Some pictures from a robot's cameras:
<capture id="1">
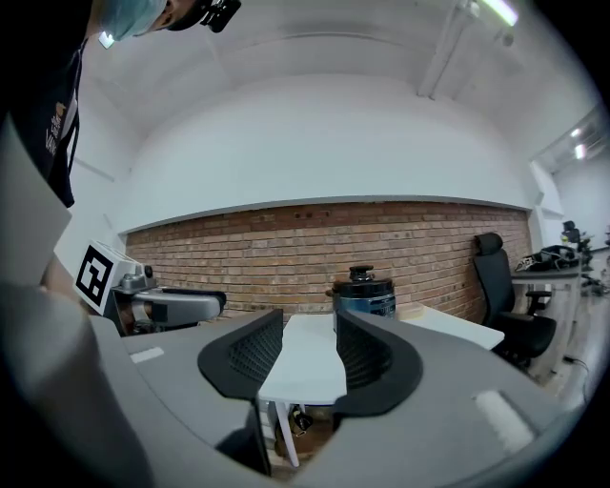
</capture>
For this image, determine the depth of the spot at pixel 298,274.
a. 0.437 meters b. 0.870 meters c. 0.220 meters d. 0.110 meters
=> b. 0.870 meters
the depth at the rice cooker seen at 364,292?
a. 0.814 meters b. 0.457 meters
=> b. 0.457 meters
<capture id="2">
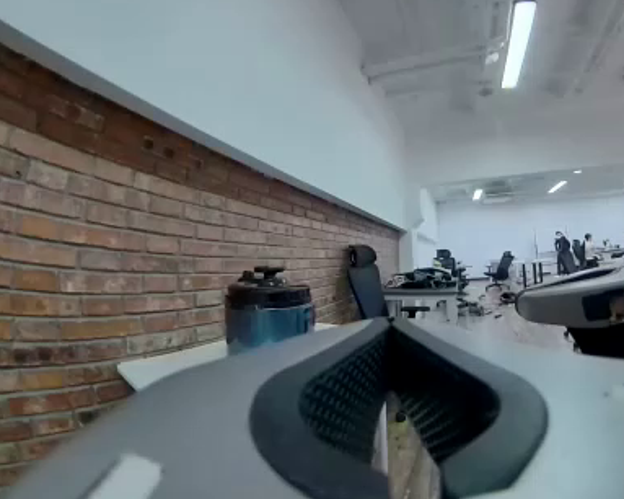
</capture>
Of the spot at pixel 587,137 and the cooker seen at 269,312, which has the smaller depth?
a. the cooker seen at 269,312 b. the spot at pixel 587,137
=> a. the cooker seen at 269,312
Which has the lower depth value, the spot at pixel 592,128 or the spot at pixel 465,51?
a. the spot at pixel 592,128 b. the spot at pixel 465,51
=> b. the spot at pixel 465,51
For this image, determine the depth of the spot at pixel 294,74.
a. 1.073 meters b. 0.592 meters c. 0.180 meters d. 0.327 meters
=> a. 1.073 meters
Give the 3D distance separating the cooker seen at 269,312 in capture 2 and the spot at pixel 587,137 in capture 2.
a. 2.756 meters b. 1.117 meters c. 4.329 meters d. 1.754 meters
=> c. 4.329 meters
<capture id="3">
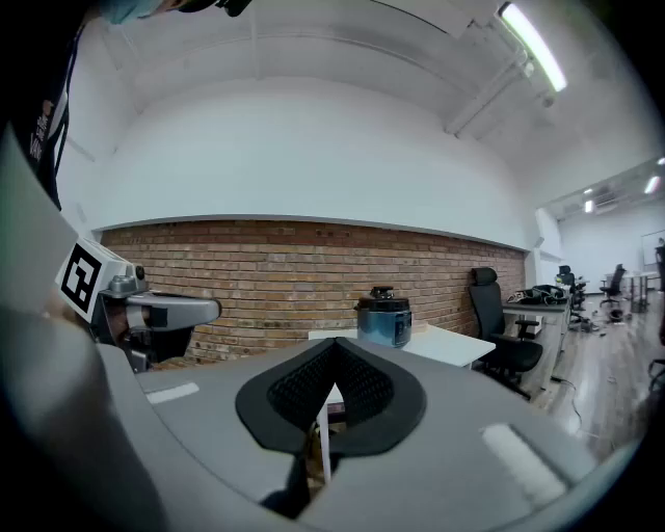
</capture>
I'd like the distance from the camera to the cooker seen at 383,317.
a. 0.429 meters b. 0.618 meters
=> b. 0.618 meters
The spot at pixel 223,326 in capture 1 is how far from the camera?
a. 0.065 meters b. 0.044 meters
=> a. 0.065 meters
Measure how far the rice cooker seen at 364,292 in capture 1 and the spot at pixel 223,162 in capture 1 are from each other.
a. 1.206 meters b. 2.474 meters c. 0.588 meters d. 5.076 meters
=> a. 1.206 meters
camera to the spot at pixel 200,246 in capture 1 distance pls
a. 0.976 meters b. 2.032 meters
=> a. 0.976 meters
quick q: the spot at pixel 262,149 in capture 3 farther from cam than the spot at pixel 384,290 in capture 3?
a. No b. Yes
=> b. Yes
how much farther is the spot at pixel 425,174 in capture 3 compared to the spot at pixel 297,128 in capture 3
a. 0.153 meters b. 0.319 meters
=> a. 0.153 meters
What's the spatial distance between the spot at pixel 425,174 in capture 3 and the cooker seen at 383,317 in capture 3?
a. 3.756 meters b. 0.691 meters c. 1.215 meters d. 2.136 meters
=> c. 1.215 meters
